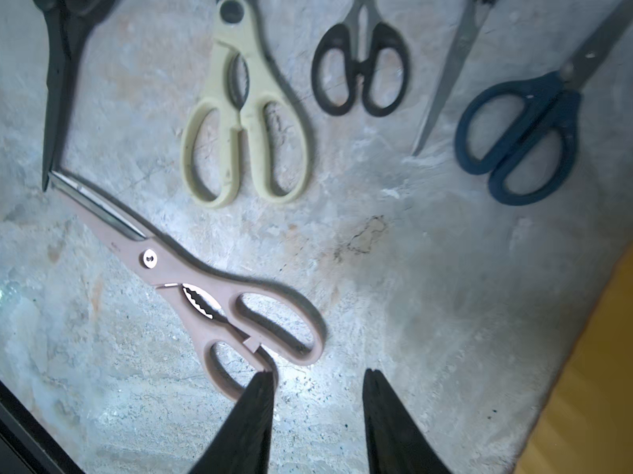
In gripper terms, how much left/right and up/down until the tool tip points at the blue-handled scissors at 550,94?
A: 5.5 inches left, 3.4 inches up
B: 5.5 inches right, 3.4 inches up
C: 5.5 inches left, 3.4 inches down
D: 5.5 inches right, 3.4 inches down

B

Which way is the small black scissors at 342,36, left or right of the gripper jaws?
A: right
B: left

A

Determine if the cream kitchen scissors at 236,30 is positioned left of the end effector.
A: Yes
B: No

A

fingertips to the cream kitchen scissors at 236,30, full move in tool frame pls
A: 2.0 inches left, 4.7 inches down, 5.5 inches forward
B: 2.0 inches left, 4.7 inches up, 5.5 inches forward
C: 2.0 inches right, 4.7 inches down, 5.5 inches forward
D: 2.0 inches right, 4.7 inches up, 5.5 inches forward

B

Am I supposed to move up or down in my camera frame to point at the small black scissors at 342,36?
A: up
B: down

A

